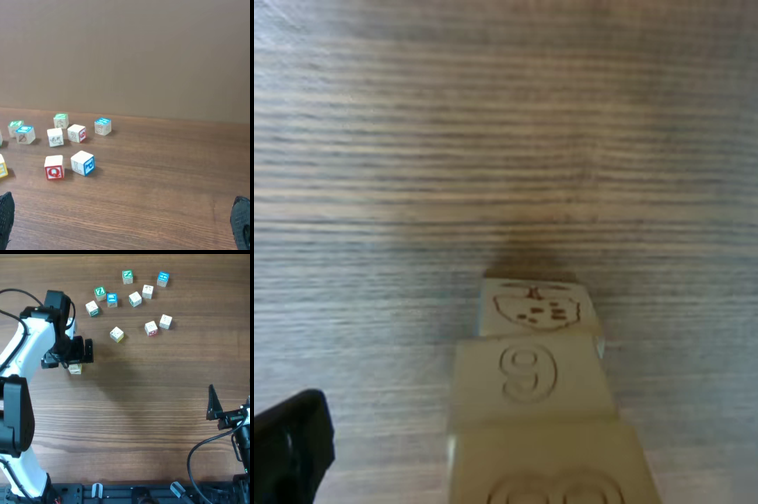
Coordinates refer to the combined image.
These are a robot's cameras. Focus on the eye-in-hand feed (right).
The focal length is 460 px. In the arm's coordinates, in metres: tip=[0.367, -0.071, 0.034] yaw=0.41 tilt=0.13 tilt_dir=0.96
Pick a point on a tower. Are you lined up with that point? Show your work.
Tower: at (533, 381)
Going straight down, the gripper lands at: (535, 307)
Error right in the picture ≈ -0.003 m
Error up in the picture ≈ 0.010 m (measured parallel to the ground, though from here the point appears below the landing spot)
Picture right, in the arm's axes = (cos(yaw), sin(yaw)) = (cos(0.41), sin(0.41)) = (0.917, 0.399)
Picture up, in the arm's axes = (-sin(yaw), cos(yaw)) = (-0.399, 0.917)
Move = error right × picture right + error up × picture up = -0.003 × (0.917, 0.399) + 0.010 × (-0.399, 0.917) = (-0.007, 0.008) m
Target = tip + move = (0.367, -0.071) + (-0.007, 0.008) = (0.360, -0.063) m
Length of the move = √((-0.007)² + 0.008²) = 0.011 m
Lined up (within 0.02 m)? 0.011 < 0.02, so yes
